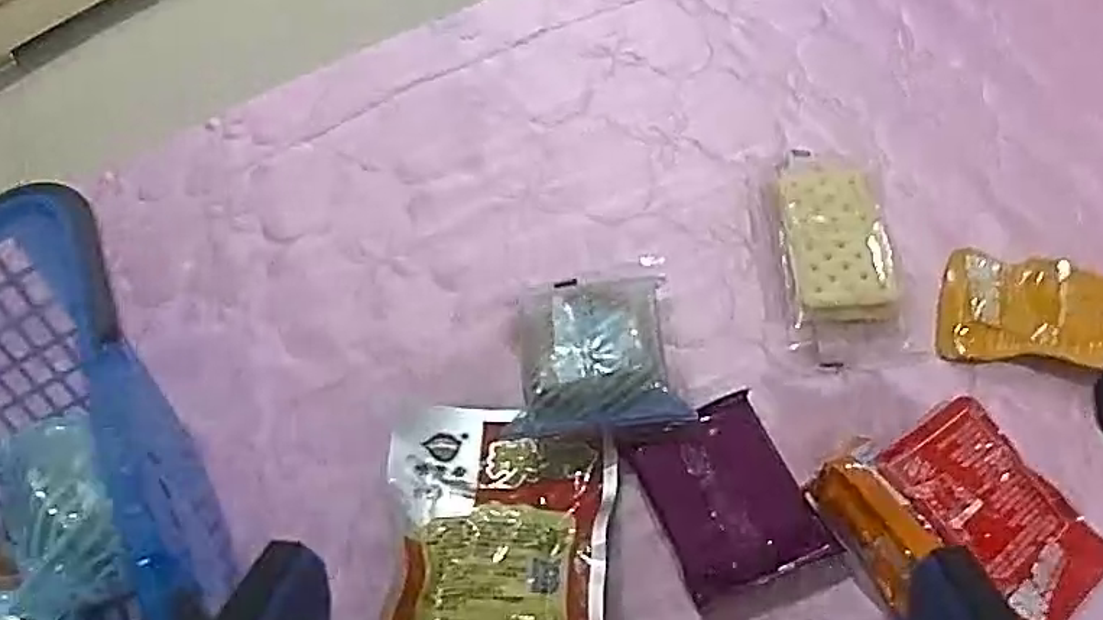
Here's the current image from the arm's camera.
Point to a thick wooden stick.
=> This image doesn't seem to have a thick wooden stick in it.
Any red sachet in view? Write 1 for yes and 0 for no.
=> 1
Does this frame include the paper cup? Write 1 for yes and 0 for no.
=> 0
